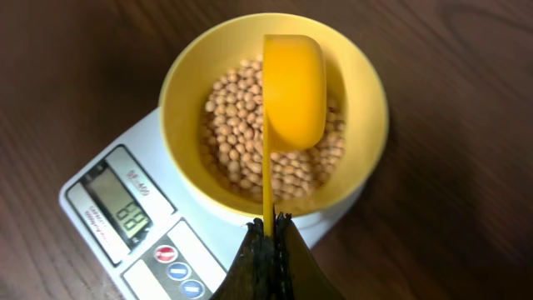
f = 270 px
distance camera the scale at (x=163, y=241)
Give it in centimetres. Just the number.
18.0

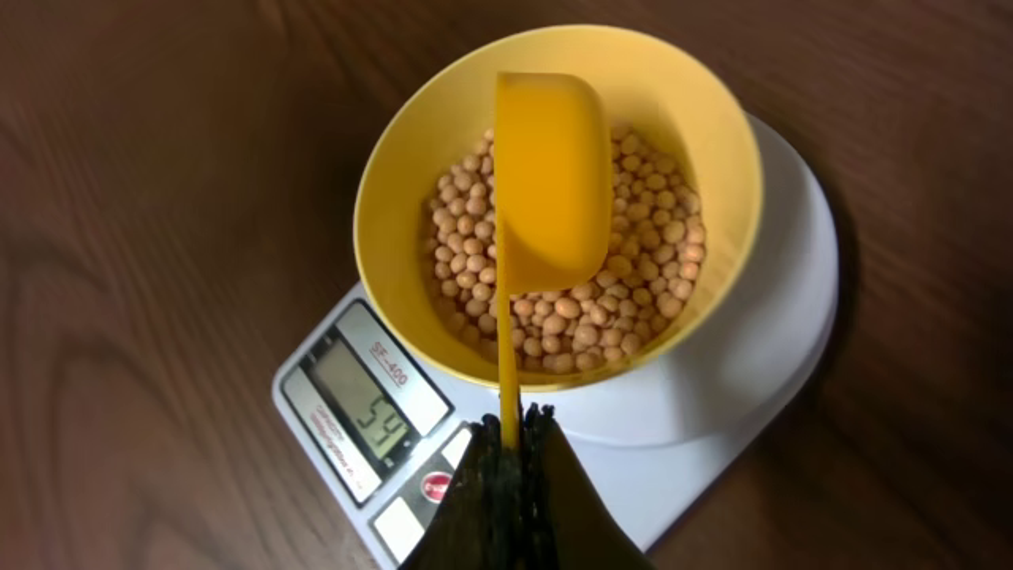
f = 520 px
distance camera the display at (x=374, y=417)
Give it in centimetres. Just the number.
20.6

